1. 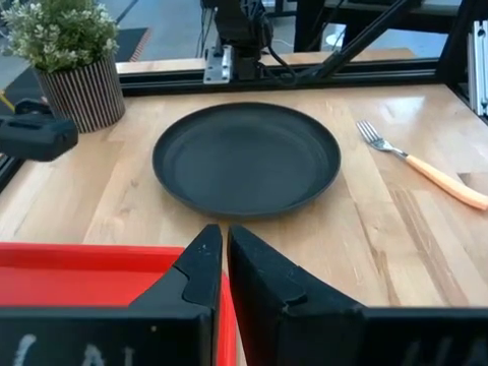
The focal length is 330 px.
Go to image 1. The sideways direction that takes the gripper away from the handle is left.
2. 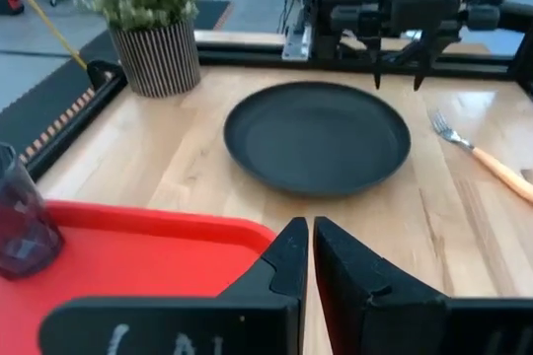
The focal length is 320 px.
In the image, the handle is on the right.
